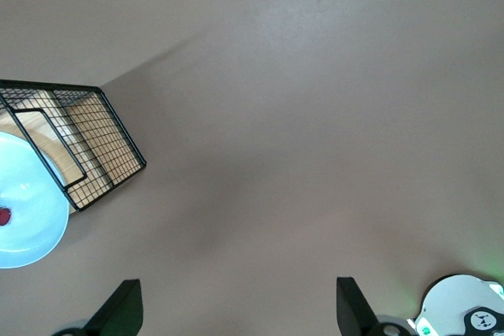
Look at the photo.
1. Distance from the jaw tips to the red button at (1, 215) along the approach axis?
Approximately 27cm.
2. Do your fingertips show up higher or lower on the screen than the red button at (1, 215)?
The fingertips are lower in the picture.
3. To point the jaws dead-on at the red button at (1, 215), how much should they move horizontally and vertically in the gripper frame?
The gripper should go 33cm left and 4cm down.
